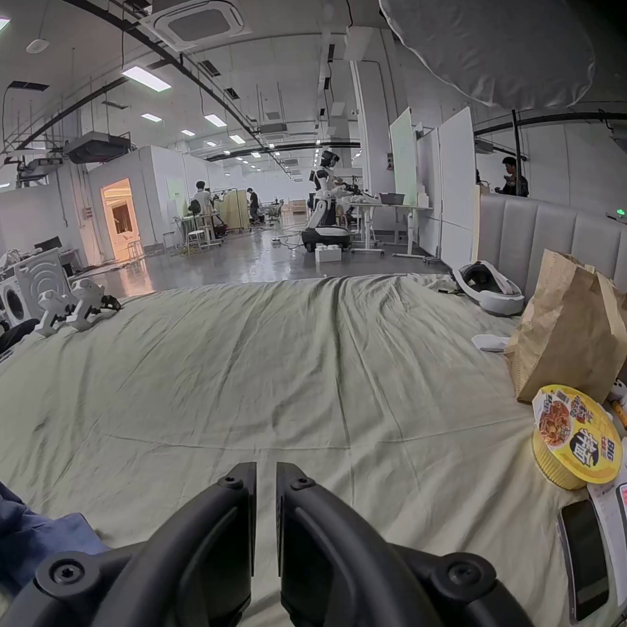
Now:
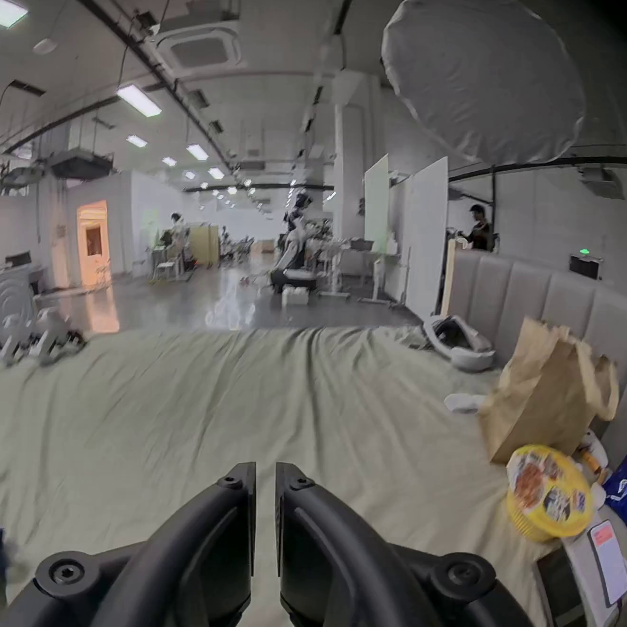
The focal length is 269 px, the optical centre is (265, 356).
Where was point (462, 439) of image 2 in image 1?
[488, 377]
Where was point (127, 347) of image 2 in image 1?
[159, 305]
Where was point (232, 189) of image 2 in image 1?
[256, 153]
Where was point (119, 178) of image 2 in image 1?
[139, 154]
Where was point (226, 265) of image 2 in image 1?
[257, 229]
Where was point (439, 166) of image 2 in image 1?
[463, 117]
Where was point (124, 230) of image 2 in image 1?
[150, 204]
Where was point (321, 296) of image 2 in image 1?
[355, 252]
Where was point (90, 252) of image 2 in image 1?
[119, 229]
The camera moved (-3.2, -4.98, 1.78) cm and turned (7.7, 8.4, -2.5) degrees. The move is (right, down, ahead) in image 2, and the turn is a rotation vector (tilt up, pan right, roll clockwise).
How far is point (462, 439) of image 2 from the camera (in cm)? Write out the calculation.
In image 1: (488, 377)
Lens distortion: too large to triangulate
Depth by eye ≈ 40.7 cm
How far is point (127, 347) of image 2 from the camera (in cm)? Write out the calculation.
In image 1: (159, 305)
Lens distortion: too large to triangulate
Depth by eye ≈ 82.9 cm
